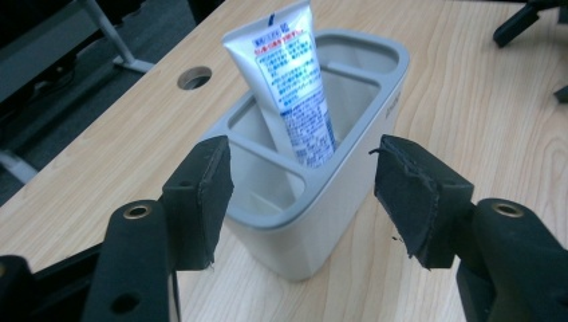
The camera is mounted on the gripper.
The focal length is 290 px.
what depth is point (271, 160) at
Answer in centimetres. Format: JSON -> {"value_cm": 15}
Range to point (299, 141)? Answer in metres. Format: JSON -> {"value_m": 0.17}
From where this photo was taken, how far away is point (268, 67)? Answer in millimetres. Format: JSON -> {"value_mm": 145}
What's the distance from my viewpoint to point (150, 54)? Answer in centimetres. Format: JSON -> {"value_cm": 172}
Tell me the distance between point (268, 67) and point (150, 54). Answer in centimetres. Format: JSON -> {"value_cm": 185}
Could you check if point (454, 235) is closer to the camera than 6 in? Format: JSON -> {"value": true}
